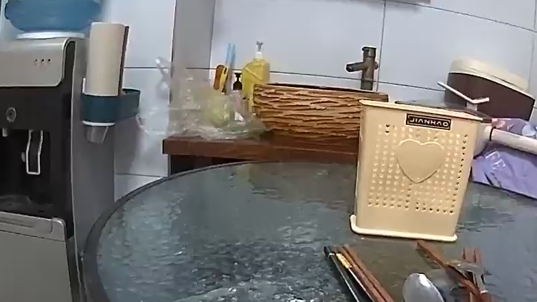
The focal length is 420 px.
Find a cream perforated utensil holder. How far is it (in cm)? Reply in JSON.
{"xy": [415, 150], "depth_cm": 46.5}
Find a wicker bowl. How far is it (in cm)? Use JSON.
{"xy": [297, 110], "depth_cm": 103.7}
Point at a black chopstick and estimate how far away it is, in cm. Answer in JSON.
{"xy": [347, 277], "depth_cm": 38.1}
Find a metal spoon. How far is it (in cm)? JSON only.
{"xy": [423, 299], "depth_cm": 32.8}
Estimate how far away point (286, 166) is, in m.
0.83
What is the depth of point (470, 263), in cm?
41.4
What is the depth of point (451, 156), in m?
0.47
